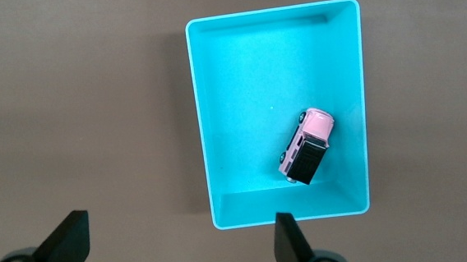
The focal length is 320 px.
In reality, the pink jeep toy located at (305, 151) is 56 millimetres wide.
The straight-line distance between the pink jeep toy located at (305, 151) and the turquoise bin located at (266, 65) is 159 millimetres.
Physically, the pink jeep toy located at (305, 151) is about 129 millimetres in length.
